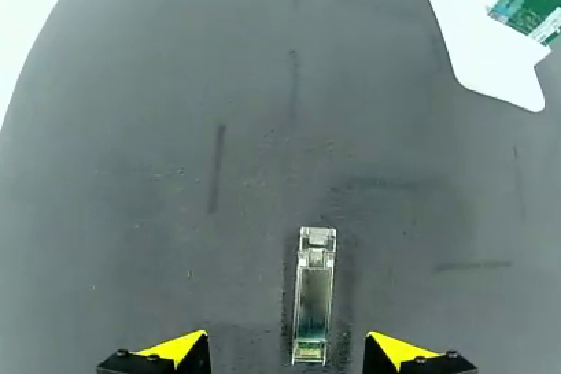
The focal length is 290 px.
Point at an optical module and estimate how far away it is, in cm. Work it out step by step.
Pixel: (316, 296)
Endpoints: (295, 294), (332, 297)
Size in the image = √((332 − 295)² + (297 − 294)²) = 37 px
True size ≈ 1.5 cm
Distance from the camera = focal length × true size / size in the image = 290 × 1.5 / 37 = 11.8 cm
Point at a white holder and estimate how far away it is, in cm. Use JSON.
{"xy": [498, 26], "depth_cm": 13.8}
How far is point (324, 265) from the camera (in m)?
0.116
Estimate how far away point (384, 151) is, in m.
0.128
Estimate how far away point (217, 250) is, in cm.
12.1
